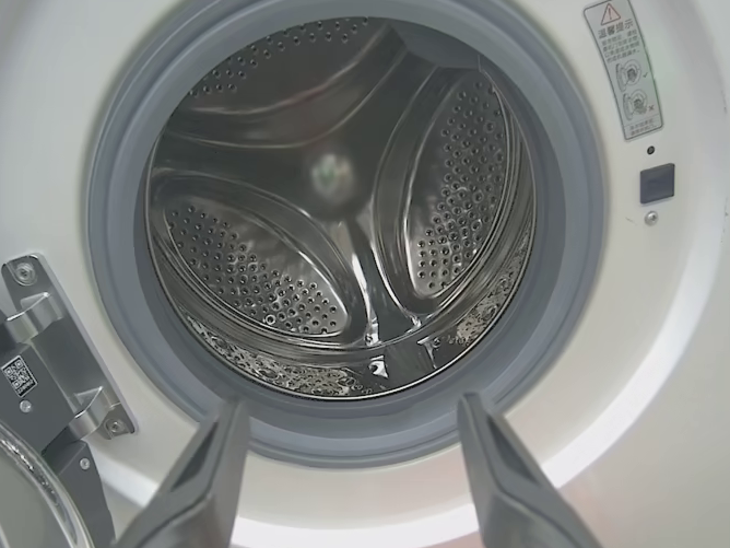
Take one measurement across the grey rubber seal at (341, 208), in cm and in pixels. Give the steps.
True size ≈ 29.2 cm
Edge pixels: (87, 208), (603, 208)
Size in the image = 603 - 87 = 516 px
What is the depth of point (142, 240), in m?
0.319
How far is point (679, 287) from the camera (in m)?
0.337
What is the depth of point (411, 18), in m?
0.265
